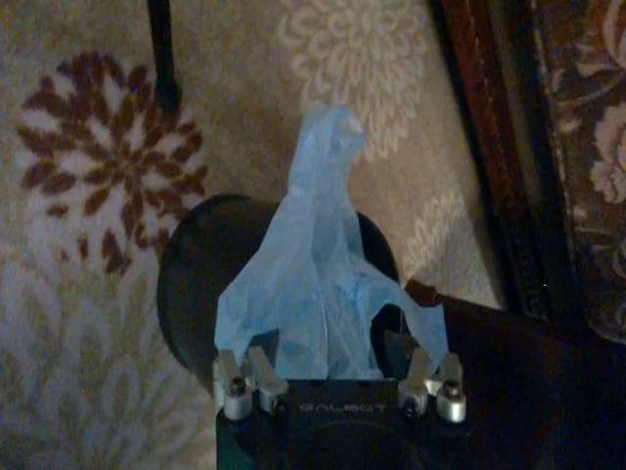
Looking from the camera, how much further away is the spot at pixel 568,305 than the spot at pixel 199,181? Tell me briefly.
By about 54.2 cm.
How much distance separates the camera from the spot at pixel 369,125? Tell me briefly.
It's about 71.4 cm away.
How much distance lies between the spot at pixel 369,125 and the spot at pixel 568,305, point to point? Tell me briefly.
84.2 cm or so.
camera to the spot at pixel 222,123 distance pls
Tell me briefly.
Roughly 50.5 cm from the viewpoint.
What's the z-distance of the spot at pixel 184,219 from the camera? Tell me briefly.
Depth: 47.1 cm.
